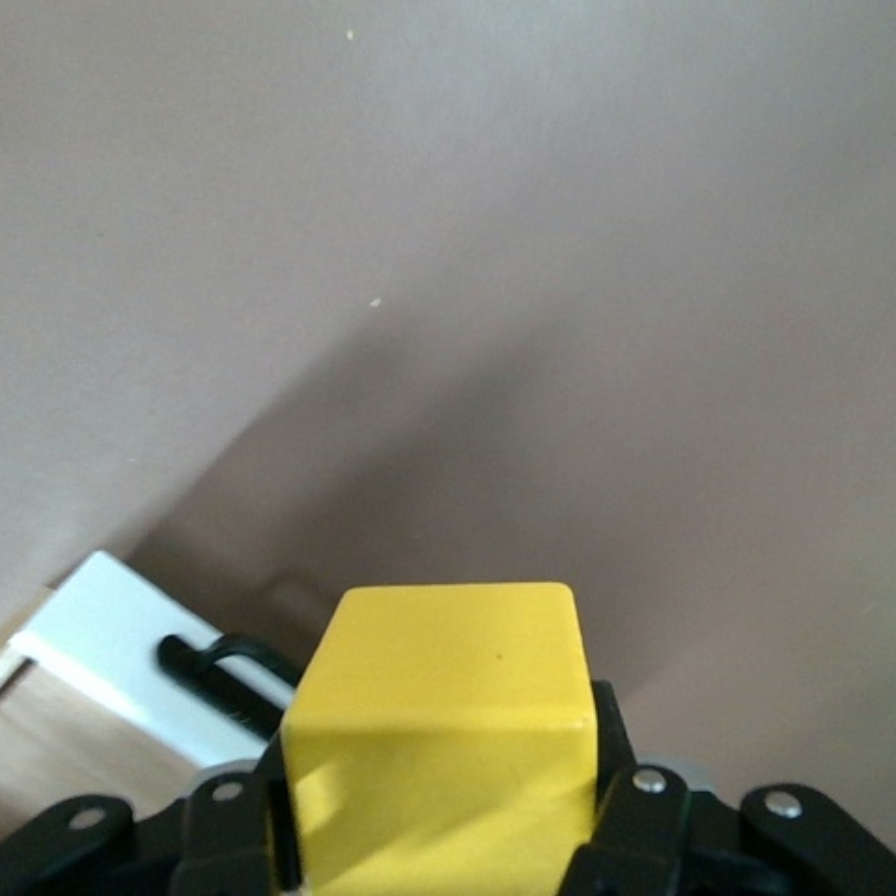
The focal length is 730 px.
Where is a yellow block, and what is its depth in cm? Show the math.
Position in the image: (445, 728)
Edge pixels: (280, 739), (596, 739)
Apparent size = 596 - 280 = 316 px
True size ≈ 5.1 cm
Depth = focal length * true size / apparent size = 730 * 5.1 / 316 = 11.8 cm
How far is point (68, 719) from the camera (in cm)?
39.7
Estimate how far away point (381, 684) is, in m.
0.123
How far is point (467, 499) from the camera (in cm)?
50.6
